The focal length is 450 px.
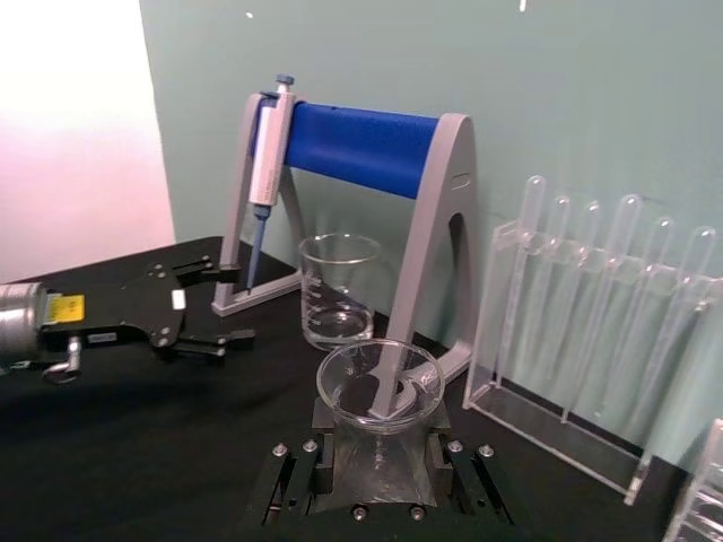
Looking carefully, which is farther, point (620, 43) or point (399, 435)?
point (620, 43)

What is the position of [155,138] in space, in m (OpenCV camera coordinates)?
(-0.432, -0.283, 0.939)

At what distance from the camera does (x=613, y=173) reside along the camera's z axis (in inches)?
14.00

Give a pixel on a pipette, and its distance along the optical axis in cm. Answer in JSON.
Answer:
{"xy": [268, 146], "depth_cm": 47.5}

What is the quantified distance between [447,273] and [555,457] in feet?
0.706

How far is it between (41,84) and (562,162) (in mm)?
869

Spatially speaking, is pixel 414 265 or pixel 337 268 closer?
pixel 414 265

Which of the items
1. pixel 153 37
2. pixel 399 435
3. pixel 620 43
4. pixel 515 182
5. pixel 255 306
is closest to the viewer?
pixel 399 435

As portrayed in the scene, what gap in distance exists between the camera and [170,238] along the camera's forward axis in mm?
1050

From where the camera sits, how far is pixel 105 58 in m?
0.825

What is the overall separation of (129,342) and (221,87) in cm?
53.2

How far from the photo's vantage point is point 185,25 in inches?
29.65

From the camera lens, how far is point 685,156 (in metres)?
0.319

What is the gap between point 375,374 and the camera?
16.7 cm

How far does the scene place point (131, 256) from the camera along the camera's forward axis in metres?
0.729

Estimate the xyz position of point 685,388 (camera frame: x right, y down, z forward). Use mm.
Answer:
(267, 97, 361)

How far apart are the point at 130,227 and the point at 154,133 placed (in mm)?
212

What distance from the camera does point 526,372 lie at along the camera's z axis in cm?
46.4
